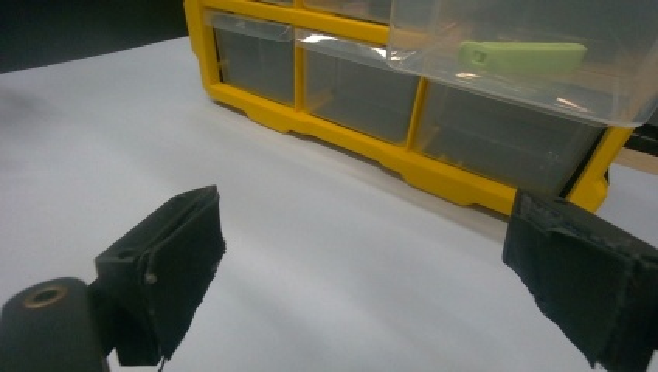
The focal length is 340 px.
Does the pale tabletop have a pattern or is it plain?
Plain, with no pattern

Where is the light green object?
In a clear plastic drawer

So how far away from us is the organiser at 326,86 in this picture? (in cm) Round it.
Approx. 31 cm

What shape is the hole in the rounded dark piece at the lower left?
Round

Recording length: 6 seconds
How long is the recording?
The recording is 6 seconds long.

